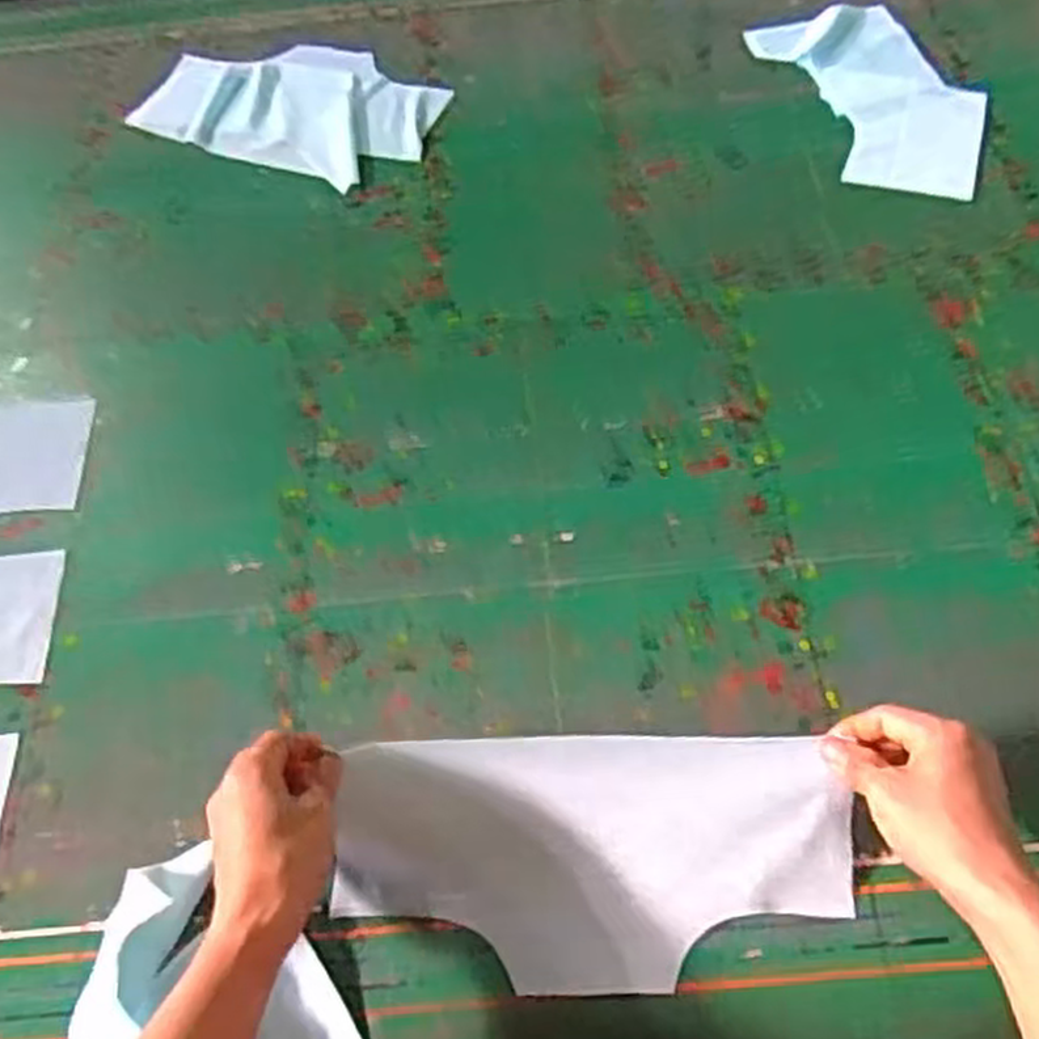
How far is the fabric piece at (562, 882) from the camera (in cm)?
59.5
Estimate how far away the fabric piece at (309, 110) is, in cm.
103.4
